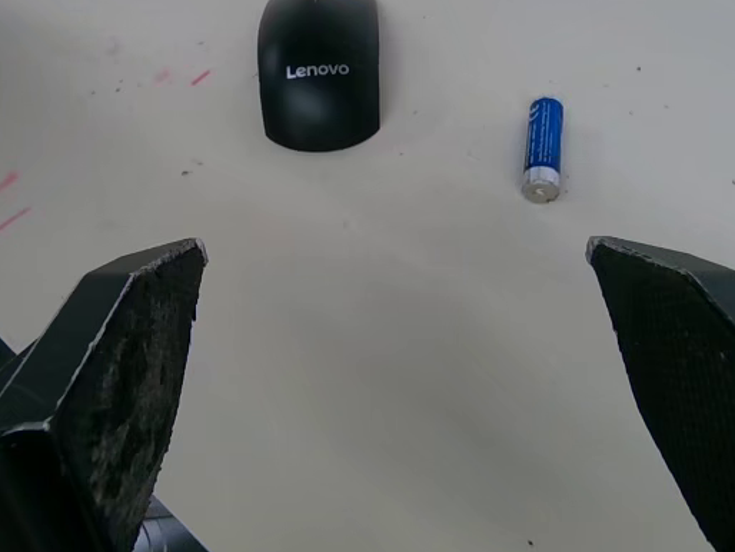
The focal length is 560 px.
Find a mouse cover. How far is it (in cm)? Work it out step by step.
Position in the image: (321, 85)
Edges: (258, 67), (379, 67)
Size in the image = 379 − 258 = 121 px
Real size ≈ 5.2 cm
Depth = focal length × real size ÷ size in the image = 560 × 5.2 ÷ 121 = 24.1 cm
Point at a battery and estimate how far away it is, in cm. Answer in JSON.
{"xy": [544, 148], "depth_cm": 22.0}
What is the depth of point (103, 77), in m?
0.275
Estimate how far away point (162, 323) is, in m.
0.081
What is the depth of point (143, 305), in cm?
7.4
